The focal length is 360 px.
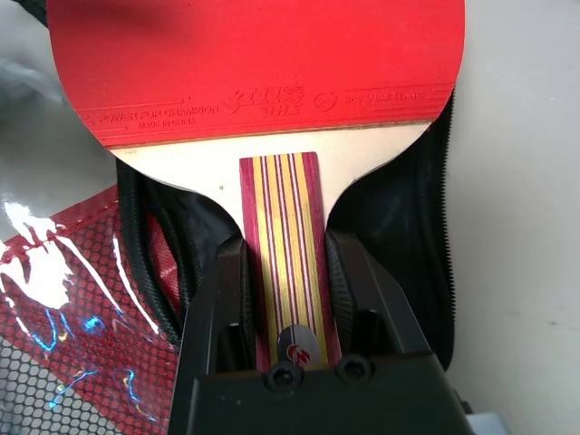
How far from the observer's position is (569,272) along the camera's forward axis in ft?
0.521

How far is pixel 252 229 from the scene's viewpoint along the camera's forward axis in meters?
0.120

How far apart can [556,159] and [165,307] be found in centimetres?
19.6

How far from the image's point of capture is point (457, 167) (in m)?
0.170

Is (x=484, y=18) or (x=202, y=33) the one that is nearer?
(x=202, y=33)

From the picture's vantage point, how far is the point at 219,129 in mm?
123

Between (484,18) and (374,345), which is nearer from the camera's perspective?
(374,345)

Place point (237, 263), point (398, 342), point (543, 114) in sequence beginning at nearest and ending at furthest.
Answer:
point (398, 342) → point (237, 263) → point (543, 114)

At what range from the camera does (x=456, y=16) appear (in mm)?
123

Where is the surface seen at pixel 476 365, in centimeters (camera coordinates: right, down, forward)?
(8.9, 6.9, 16.5)

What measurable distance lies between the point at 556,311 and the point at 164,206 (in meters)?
0.188

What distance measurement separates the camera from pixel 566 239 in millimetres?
160

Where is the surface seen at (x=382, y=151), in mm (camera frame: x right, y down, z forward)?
(34, -23, 123)

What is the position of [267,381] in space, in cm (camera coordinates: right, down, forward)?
(-0.3, 3.0, 6.4)

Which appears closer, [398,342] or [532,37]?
[398,342]

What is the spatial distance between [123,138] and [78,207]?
0.273ft

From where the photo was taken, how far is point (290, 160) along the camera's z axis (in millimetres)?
123

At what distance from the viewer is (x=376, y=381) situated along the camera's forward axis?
0.063 metres

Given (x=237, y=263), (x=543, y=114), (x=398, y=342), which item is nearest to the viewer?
(x=398, y=342)

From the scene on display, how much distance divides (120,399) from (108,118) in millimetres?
133

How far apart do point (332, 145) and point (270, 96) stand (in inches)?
1.07

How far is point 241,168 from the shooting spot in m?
0.124

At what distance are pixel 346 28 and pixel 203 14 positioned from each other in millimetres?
49
